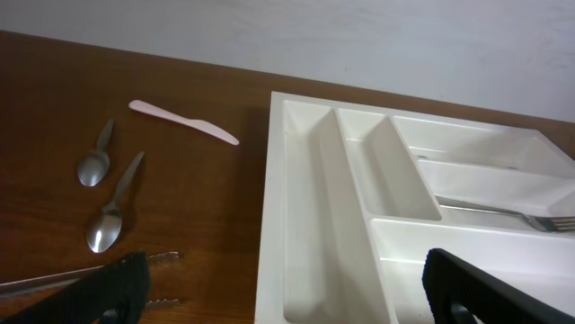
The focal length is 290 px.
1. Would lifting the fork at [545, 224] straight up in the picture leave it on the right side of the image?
yes
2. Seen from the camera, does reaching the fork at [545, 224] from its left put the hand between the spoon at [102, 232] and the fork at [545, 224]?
yes
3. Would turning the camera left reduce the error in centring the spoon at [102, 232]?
yes
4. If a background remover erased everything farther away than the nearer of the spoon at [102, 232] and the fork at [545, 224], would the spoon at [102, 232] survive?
yes
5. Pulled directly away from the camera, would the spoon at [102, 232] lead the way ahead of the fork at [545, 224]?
no
